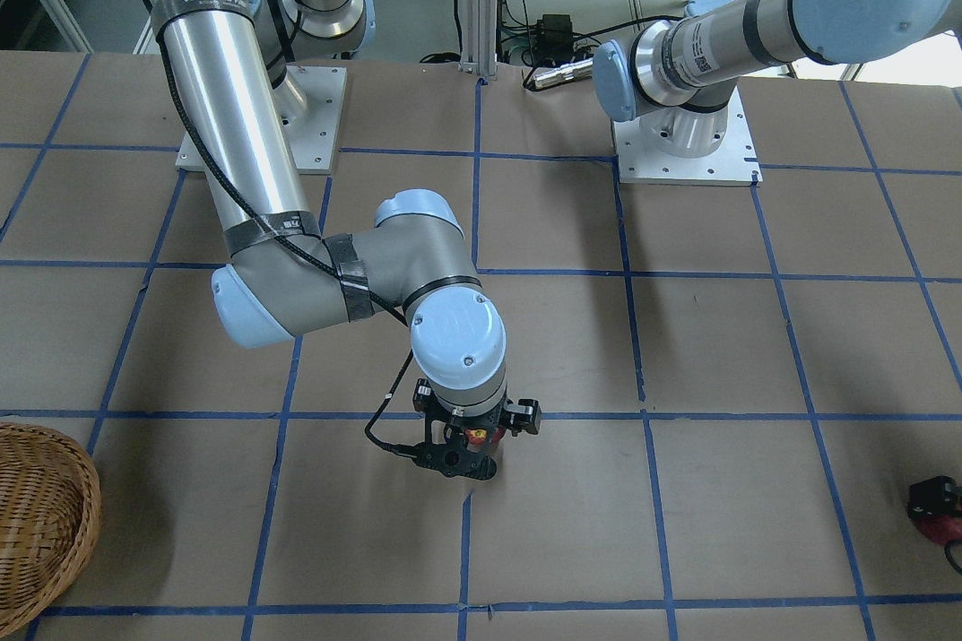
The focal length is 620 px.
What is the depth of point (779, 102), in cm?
120.4
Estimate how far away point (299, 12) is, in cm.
89.5
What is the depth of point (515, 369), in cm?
89.3
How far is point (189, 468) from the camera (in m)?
0.80
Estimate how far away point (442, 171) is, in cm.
106.9
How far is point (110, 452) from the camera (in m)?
0.80
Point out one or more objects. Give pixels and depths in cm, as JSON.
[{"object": "aluminium frame post", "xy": [479, 17], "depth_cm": 109.4}, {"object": "black power adapter", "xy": [552, 36], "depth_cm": 222.7}]
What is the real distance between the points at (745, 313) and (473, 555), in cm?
53.5
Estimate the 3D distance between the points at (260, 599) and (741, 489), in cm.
61.0
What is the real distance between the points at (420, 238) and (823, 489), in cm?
63.4
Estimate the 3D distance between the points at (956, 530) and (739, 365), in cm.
32.1
